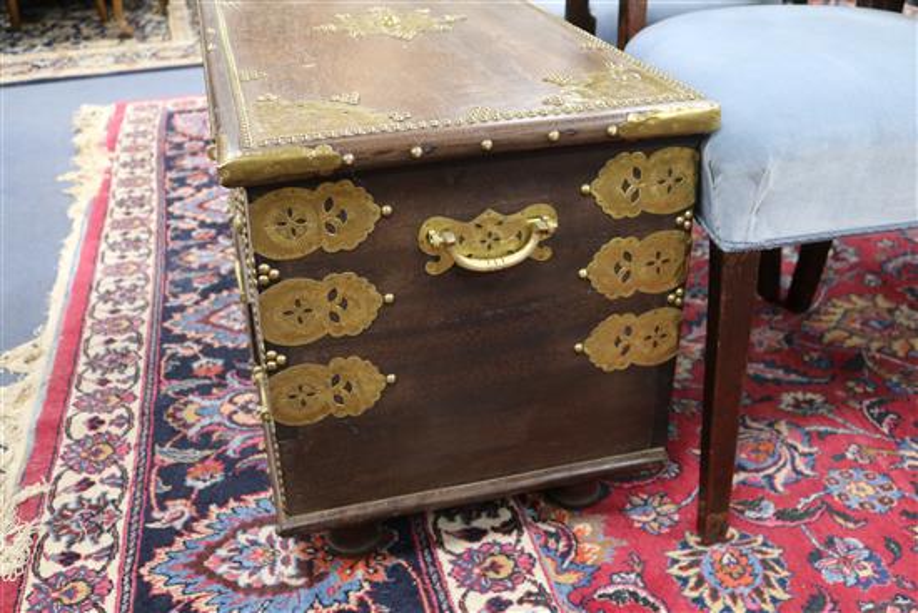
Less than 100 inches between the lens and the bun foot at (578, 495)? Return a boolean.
true

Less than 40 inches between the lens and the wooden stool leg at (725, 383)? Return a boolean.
false

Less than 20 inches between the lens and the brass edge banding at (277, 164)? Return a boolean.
false

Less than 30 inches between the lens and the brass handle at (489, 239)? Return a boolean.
false

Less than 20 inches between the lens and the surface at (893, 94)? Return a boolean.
false

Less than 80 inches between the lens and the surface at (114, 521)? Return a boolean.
true

